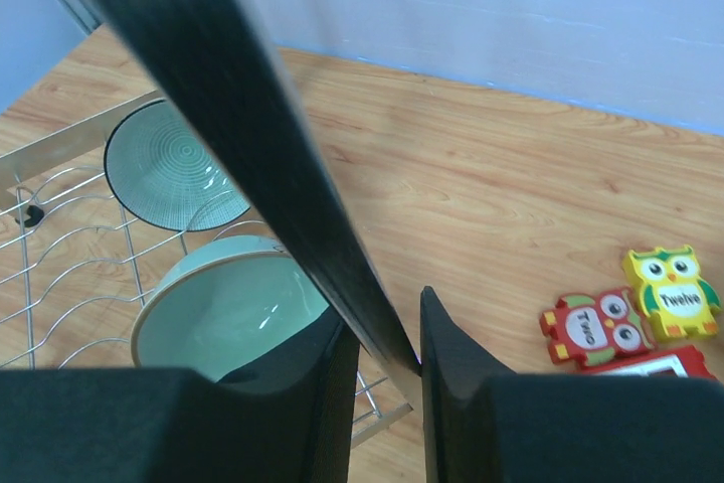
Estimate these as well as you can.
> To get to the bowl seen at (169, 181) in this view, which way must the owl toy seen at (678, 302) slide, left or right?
left
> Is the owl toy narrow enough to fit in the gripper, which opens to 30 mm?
no
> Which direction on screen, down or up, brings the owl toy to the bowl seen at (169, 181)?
up
